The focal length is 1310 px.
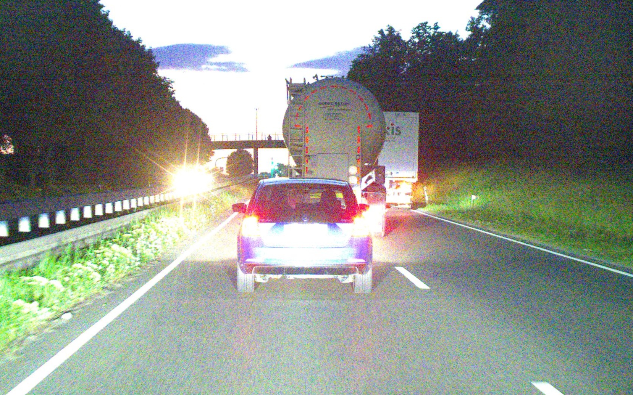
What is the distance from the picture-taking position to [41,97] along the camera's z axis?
76888 millimetres

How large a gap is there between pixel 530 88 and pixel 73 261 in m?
58.3

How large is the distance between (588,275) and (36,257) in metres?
9.12

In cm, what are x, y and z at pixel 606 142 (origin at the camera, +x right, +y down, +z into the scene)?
(1411, -267, 6396)

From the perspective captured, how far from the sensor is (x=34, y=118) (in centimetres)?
7829

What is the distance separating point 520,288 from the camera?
58.4 ft

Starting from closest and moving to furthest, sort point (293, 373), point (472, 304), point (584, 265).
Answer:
1. point (293, 373)
2. point (472, 304)
3. point (584, 265)

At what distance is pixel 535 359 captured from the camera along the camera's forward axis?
35.6 ft

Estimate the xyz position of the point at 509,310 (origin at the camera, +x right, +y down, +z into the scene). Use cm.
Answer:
(218, 126, 1482)

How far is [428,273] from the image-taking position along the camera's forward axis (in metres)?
20.1

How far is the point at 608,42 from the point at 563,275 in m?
32.6

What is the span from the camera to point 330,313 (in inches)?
556

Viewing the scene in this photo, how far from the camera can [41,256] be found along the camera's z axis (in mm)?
14950

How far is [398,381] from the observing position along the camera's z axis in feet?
31.8

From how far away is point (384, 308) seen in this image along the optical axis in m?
14.9

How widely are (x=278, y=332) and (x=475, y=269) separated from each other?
9.00 meters

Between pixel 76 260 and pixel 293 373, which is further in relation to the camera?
pixel 76 260

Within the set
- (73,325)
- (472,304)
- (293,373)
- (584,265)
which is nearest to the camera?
(293,373)

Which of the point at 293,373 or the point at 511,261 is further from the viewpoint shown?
the point at 511,261

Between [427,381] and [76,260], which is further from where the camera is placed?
[76,260]

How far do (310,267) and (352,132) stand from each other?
50.8ft

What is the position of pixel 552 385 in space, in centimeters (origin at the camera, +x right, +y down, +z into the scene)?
(170, 135, 948)

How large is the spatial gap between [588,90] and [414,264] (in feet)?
131
